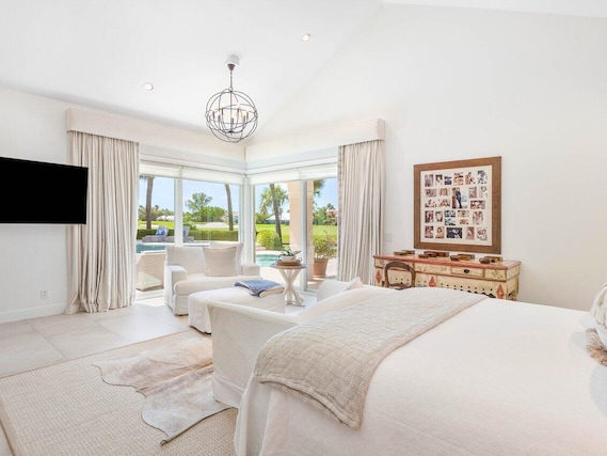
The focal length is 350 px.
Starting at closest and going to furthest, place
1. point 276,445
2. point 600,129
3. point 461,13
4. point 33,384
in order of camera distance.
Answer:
point 276,445 → point 33,384 → point 600,129 → point 461,13

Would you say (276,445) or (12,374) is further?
(12,374)

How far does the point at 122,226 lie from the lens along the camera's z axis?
481 cm

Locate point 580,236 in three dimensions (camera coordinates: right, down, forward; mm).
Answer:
(2628, 82, 3336)

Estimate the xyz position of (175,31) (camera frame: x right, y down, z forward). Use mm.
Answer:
(-1451, -2222, 3934)

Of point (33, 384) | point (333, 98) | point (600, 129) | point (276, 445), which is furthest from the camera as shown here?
point (333, 98)

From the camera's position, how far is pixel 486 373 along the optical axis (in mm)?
1160

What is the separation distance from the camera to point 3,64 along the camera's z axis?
3.69 metres

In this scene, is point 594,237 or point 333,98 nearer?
point 594,237

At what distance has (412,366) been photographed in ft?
3.96

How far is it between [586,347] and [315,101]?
481 centimetres

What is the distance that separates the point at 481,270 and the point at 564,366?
7.38 feet

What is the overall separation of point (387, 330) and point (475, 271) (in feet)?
7.43

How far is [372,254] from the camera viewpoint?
4643mm

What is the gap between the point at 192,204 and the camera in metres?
5.99

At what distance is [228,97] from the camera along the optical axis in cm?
527

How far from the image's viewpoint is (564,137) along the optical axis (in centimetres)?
341

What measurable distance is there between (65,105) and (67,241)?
175cm

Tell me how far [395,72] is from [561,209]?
8.30ft

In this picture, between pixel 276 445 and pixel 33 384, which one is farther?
pixel 33 384

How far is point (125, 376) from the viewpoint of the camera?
8.68 feet

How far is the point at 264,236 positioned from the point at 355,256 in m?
2.28

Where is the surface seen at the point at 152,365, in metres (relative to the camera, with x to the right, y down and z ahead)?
(-1.24, 1.12, 2.83)
